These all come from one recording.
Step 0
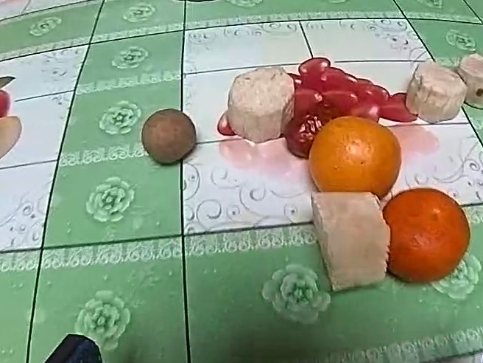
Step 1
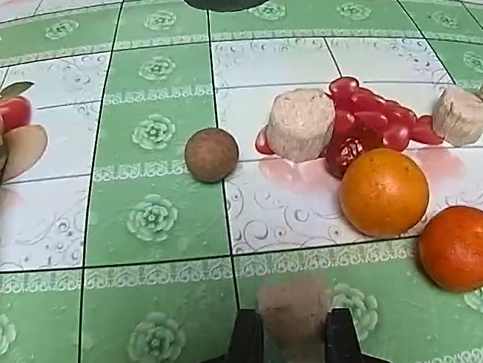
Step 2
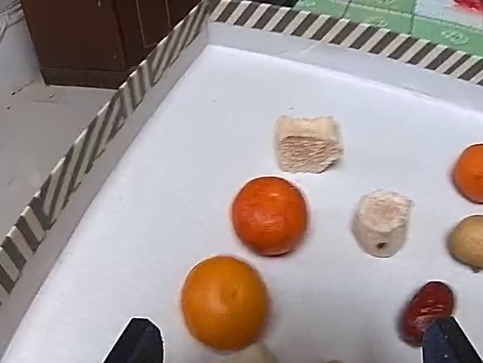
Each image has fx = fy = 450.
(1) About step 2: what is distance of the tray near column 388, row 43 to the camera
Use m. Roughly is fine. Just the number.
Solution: 0.26
